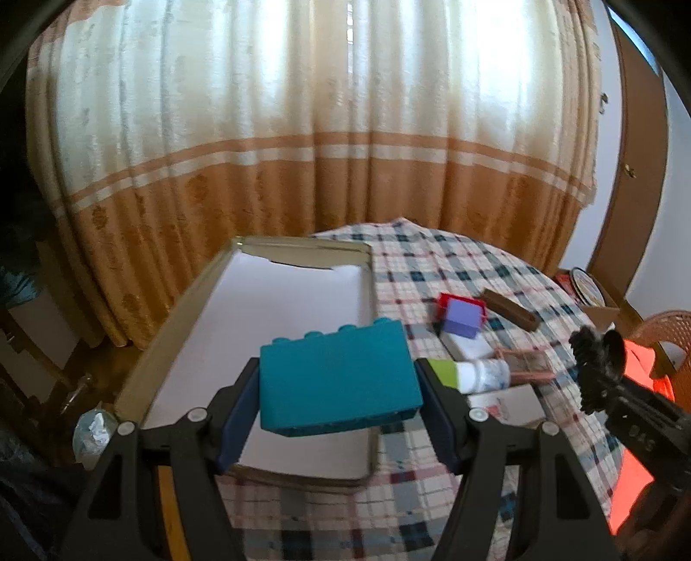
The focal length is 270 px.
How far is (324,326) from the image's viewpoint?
0.28m

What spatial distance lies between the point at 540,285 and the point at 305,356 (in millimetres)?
433

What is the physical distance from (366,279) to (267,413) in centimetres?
26.5

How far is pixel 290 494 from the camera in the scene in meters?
0.15

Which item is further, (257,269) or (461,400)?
(257,269)

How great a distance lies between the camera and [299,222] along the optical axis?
2.188 feet

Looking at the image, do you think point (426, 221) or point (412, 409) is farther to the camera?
point (426, 221)

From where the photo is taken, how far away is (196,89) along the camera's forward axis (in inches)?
17.17

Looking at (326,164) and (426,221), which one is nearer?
(326,164)

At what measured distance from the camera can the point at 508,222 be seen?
74.5cm

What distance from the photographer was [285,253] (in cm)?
36.4

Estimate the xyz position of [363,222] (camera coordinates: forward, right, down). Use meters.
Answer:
(0.659, 0.066, -0.186)

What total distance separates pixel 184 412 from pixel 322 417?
17.0 cm

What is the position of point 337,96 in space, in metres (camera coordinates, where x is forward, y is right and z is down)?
(0.473, -0.001, -0.447)

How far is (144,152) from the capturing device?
1.600 ft

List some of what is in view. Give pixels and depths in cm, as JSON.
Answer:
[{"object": "tray", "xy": [181, 324], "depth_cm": 23.7}, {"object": "green cap", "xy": [447, 373], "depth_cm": 21.1}, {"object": "teal block", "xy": [337, 383], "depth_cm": 9.6}, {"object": "white block", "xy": [468, 347], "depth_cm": 24.5}, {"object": "purple box", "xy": [463, 318], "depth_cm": 25.2}, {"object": "white carton", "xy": [510, 408], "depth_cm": 18.0}]

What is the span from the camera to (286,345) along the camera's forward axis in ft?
0.36

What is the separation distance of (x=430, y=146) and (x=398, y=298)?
1.357ft
